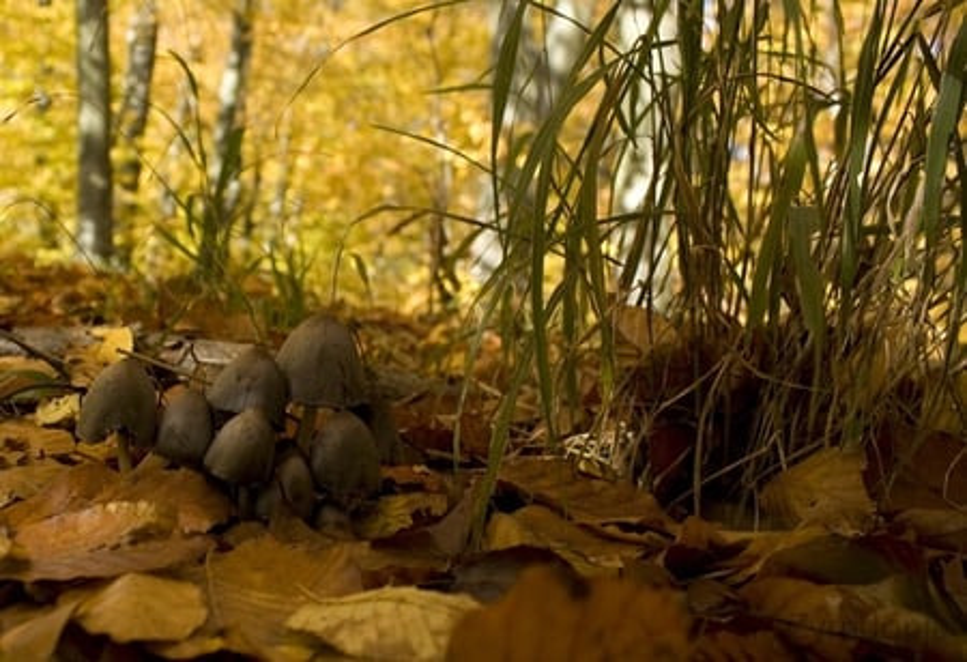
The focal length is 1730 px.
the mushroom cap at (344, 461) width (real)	3 centimeters
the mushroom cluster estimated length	14 centimeters
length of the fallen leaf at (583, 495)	8 centimeters
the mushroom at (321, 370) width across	4 centimeters
